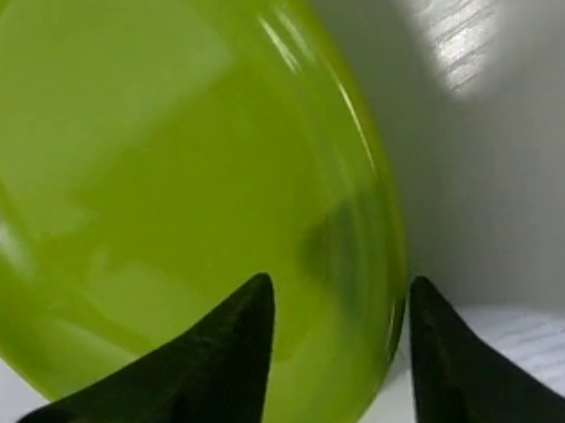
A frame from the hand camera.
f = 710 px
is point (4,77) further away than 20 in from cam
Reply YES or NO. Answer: NO
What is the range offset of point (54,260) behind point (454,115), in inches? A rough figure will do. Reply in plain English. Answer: 3 in.
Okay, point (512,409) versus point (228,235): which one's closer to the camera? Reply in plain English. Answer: Point (512,409) is closer to the camera.
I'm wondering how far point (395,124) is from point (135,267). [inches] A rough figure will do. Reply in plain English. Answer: Looks like 3 in.
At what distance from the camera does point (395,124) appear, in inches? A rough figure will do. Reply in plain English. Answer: Roughly 5 in.
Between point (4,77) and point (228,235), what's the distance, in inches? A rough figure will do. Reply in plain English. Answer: About 3 in.
